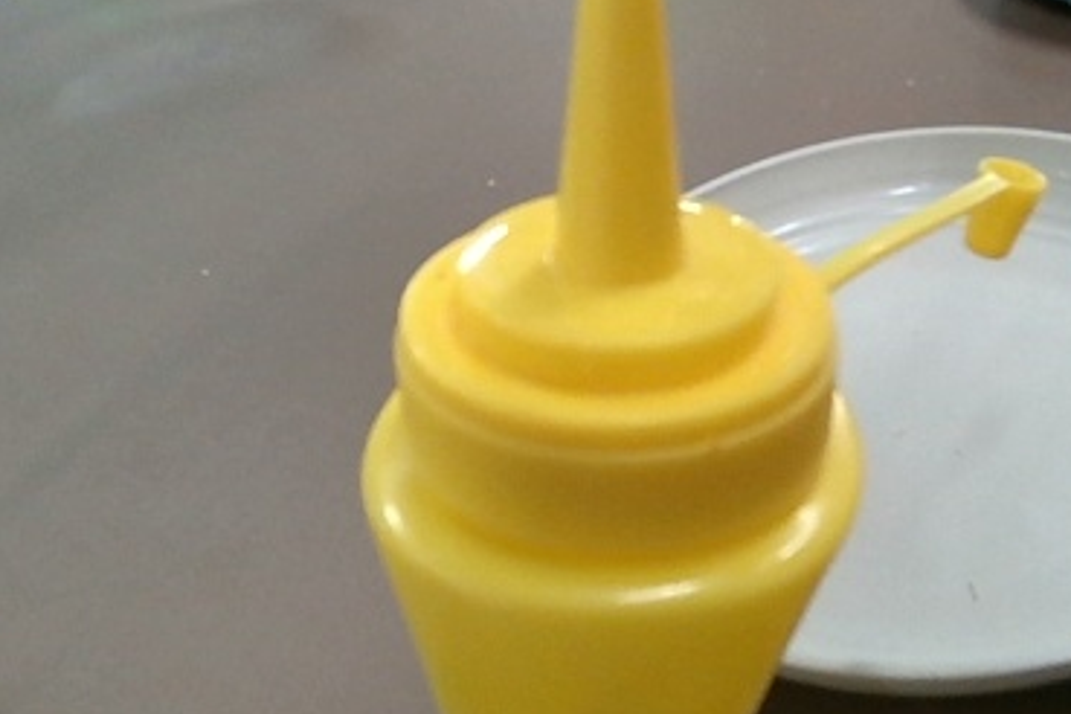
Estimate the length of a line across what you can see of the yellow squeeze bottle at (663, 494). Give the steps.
Actual span: about 4.1 cm
Endpoints: (395, 364), (825, 574)
Span in pixels = sqrt((825 - 395)^2 + (574 - 364)^2) = 479 px
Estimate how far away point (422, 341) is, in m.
0.09
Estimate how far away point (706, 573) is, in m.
0.09
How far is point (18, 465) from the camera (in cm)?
34.2
